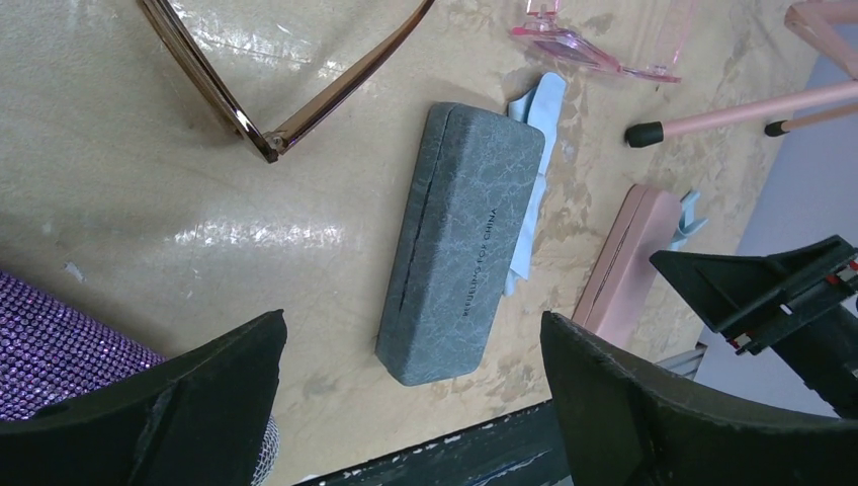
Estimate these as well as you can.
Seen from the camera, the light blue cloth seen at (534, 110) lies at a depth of 27.4 centimeters.
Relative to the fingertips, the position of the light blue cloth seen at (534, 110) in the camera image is higher.
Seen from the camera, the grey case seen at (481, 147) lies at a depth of 22.1 centimeters.
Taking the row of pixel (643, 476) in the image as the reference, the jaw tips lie above it.
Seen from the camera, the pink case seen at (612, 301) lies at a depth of 39.6 centimeters.
